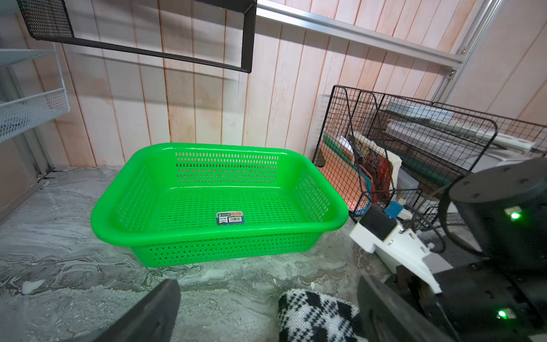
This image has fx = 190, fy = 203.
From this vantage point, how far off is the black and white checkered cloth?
~9.0 inches.
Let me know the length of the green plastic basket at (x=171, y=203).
~14.3 inches.
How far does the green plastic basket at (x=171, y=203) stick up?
~3.9 inches.
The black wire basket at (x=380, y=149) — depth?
~19.4 inches.
